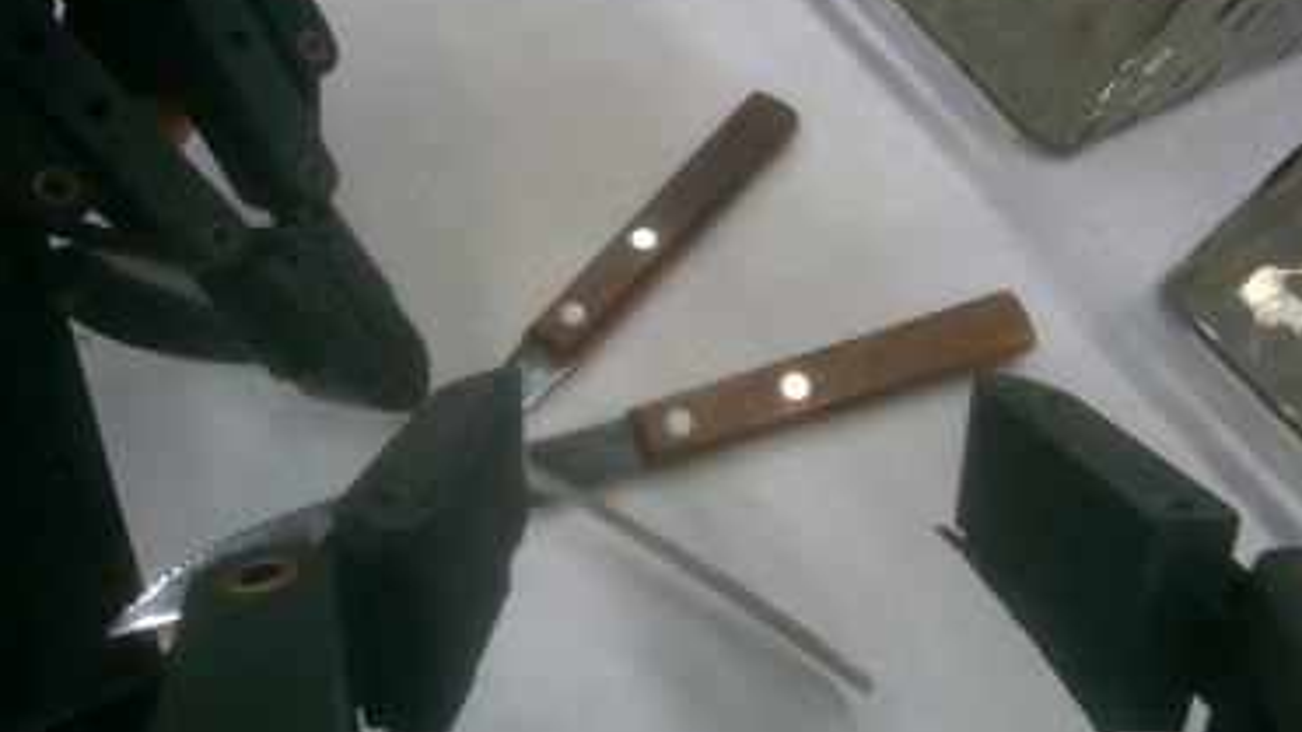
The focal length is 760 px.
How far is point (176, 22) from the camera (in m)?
0.12
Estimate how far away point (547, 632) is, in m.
0.15
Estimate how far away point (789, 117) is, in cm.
20.6
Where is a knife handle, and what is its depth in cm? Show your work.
Pixel: (971, 337)
Edge pixels: (641, 441), (1028, 318)
Size in pixels = √((1028 − 641)² + (441 − 318)²) = 406 px
Actual size ≈ 9.7 cm
Distance from the camera = focal length × actual size / size in pixels = 760 × 9.7 / 406 = 18.2 cm
